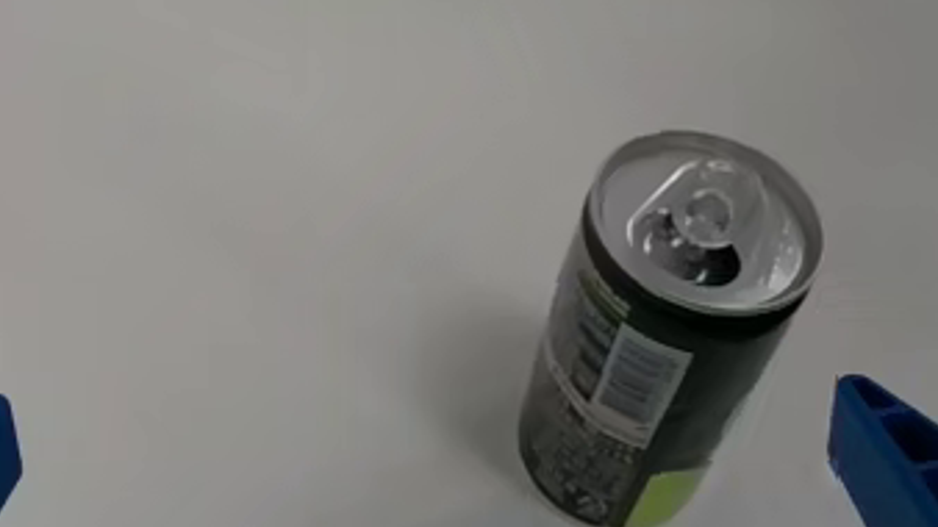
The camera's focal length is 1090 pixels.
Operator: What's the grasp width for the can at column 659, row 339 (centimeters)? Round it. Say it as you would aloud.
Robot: five centimetres
